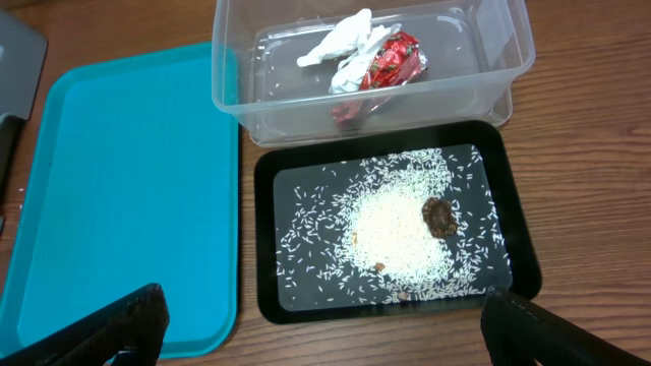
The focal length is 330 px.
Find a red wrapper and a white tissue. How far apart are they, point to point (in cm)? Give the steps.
Red wrapper: pixel (399, 65), depth ≈ 38.2 cm
White tissue: pixel (349, 35), depth ≈ 41.5 cm
Gap across the image ≈ 7.4 cm
Depth gap = 41.5 - 38.2 = 3.3 cm
Straight-line distance = √(gap across the image² + depth gap²) = √(7.4² + 3.3²) = 8.1 cm
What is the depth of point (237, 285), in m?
0.365
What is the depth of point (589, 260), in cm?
32.9
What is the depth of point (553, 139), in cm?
37.1
